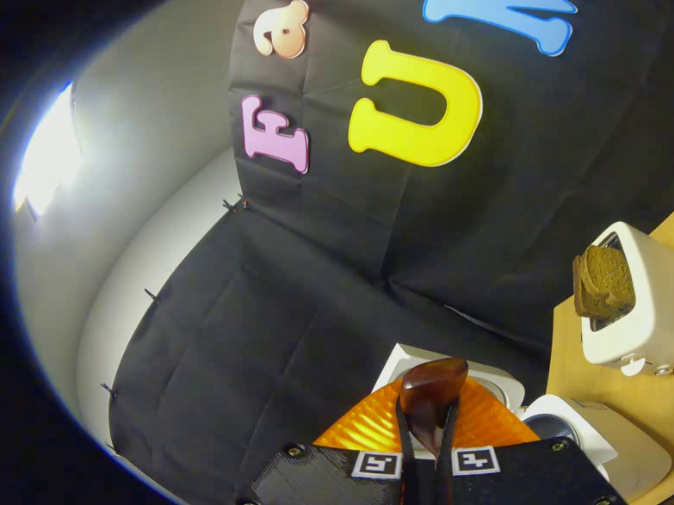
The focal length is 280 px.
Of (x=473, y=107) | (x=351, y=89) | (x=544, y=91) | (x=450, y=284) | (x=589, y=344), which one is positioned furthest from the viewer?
(x=450, y=284)

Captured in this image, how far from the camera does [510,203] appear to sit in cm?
55.5

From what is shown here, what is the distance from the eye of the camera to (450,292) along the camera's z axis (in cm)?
76.4

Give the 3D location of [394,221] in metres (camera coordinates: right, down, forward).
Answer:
(0.159, -0.099, 0.755)

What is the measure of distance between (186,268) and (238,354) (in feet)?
1.410

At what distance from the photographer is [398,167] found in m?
0.665

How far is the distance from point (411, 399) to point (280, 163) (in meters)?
0.894

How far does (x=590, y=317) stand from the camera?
0.241 m

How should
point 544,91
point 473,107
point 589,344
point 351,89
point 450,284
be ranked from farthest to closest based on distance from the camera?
1. point 450,284
2. point 351,89
3. point 473,107
4. point 544,91
5. point 589,344

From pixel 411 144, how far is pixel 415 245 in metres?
0.322

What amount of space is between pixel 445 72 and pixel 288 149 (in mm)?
525

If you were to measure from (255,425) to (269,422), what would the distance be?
0.056m

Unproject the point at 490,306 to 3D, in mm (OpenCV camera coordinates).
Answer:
(450, 189, 718)

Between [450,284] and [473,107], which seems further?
[450,284]

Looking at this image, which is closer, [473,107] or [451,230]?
[473,107]

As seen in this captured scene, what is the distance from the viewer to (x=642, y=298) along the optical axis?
15.4cm

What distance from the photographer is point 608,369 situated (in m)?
0.276

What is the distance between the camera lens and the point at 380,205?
2.465 ft

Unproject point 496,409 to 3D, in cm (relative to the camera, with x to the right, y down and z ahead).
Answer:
(5.7, 7.3, 7.9)

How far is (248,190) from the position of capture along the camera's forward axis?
3.344 feet

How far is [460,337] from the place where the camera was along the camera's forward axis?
819mm

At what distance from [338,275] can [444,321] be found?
39.6 cm
